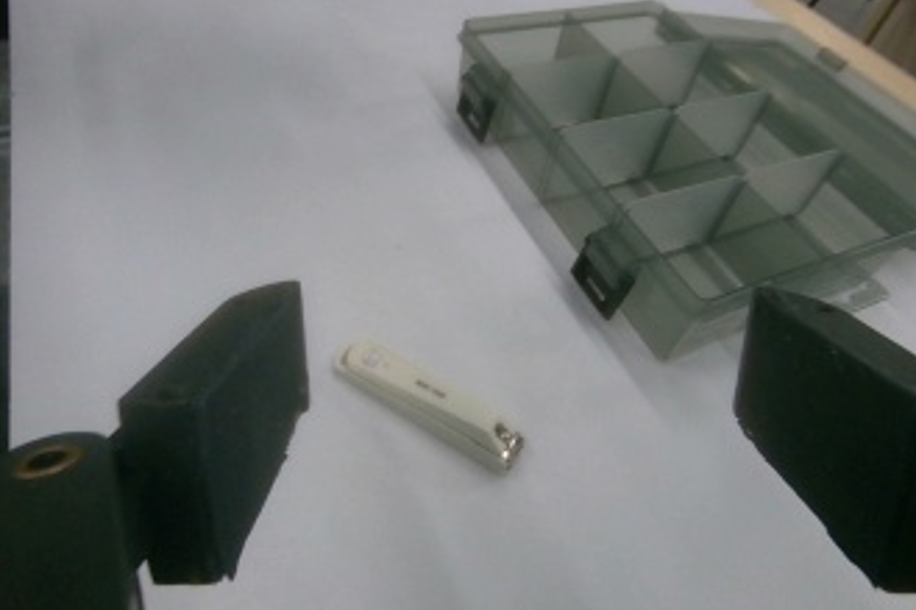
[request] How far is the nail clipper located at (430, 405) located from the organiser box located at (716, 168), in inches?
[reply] 6.4
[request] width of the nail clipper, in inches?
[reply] 0.6
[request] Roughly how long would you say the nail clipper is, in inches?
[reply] 2.7
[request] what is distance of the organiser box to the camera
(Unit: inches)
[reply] 10.3
